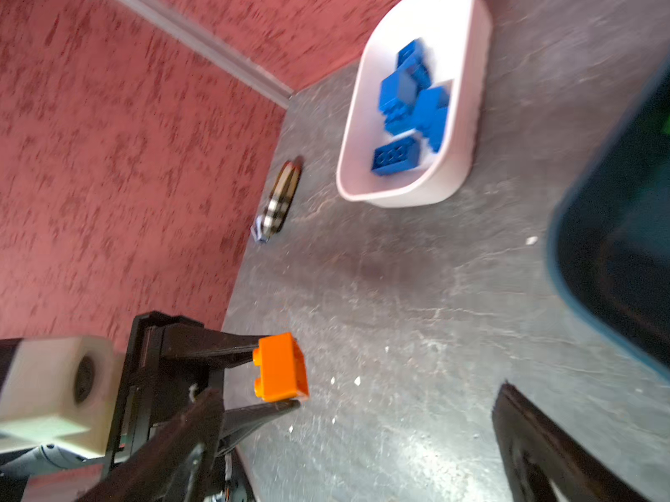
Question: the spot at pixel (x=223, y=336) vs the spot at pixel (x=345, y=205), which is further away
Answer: the spot at pixel (x=345, y=205)

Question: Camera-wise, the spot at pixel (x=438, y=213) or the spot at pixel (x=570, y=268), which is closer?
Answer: the spot at pixel (x=570, y=268)

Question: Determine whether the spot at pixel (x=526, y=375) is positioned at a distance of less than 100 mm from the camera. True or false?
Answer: false

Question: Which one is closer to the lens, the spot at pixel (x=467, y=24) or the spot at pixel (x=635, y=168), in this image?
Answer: the spot at pixel (x=635, y=168)

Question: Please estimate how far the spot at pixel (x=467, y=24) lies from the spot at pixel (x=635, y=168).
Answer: 183 mm

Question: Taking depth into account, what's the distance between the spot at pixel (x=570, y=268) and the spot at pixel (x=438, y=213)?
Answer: 153 mm

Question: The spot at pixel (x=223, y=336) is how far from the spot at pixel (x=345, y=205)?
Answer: 300 mm

